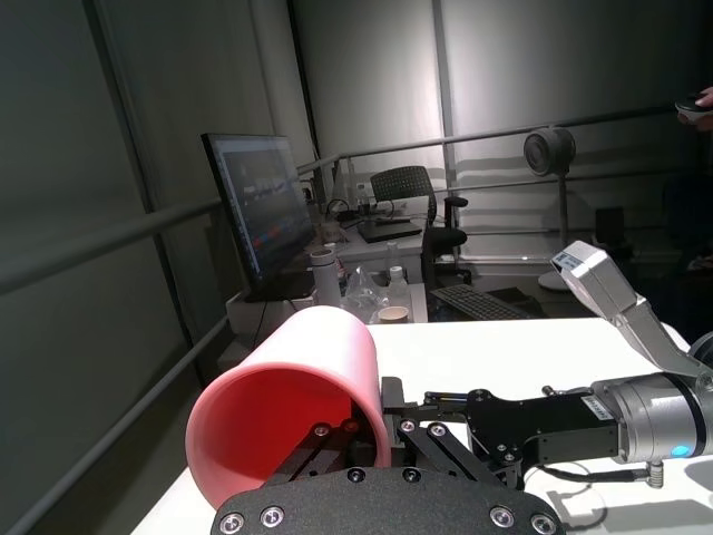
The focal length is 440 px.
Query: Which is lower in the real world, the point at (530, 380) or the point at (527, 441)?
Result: Of the point at (530, 380) and the point at (527, 441), the point at (530, 380) is lower.
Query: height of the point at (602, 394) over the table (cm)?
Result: The point at (602, 394) is 12.9 cm above the table.
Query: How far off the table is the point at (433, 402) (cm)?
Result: The point at (433, 402) is 11.7 cm above the table.
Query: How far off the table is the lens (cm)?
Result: The lens's height over the table is 33.0 cm.
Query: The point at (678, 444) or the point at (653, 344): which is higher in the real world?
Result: The one that's higher is the point at (653, 344).
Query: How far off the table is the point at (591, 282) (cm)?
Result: Relative to the table, the height of the point at (591, 282) is 22.4 cm.
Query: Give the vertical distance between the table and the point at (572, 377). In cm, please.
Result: The point at (572, 377) is 0.0 cm above the table.
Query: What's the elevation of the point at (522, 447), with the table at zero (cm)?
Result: Relative to the table, the height of the point at (522, 447) is 12.5 cm.
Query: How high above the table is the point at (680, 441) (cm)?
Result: The point at (680, 441) is 10.8 cm above the table.
